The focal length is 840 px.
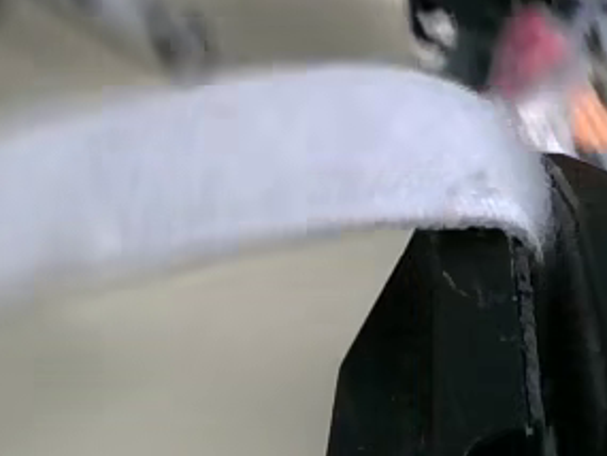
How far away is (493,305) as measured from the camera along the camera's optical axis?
0.065 metres

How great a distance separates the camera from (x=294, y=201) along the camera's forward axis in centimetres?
7.0

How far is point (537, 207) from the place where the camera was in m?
0.072

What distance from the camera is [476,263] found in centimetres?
6.8

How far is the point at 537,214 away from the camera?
0.234 ft

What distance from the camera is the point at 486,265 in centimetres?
6.8

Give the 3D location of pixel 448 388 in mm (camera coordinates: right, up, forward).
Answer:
(10, -11, 61)

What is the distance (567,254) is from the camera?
0.225 ft

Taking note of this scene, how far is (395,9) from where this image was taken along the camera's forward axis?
358 millimetres

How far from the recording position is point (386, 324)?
6.8cm
